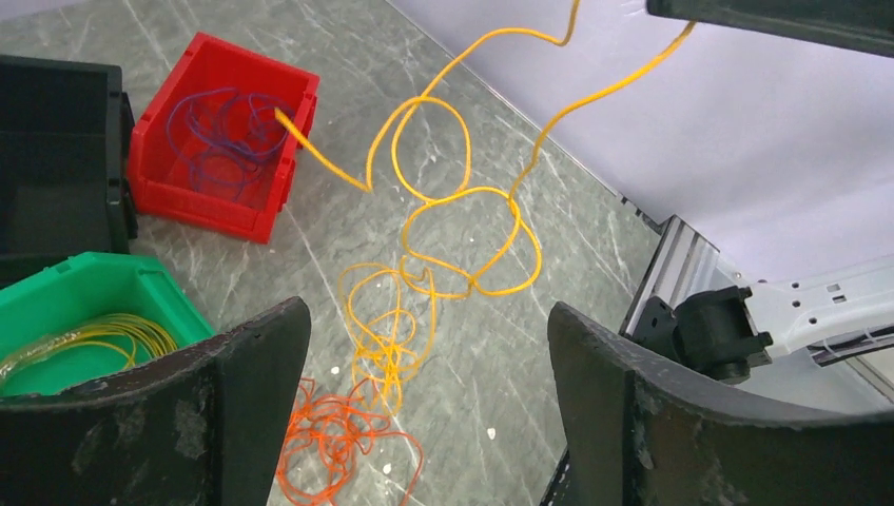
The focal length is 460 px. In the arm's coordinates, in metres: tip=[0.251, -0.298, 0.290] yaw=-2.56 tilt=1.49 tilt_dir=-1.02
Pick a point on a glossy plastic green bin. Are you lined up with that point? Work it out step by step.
Glossy plastic green bin: pixel (100, 284)
Going straight down, the gripper lands at: (309, 456)
Gap right in the picture ≈ -0.171 m
Gap up in the picture ≈ 0.092 m
Picture right, in the arm's axes = (cos(yaw), sin(yaw)) = (cos(-2.56), sin(-2.56)) = (-0.836, -0.549)
Picture up, in the arm's axes = (-sin(yaw), cos(yaw)) = (0.549, -0.836)
Move = gap right * picture right + gap up * picture up = -0.171 * (-0.836, -0.549) + 0.092 * (0.549, -0.836) = (0.193, 0.017) m
New position = tip + move = (0.251, -0.298) + (0.193, 0.017) = (0.444, -0.281) m
Distance to move = sqrt(0.193^2 + 0.017^2) = 0.194 m
Lined up (within 0.02 m)? 0.194 >= 0.02, so no
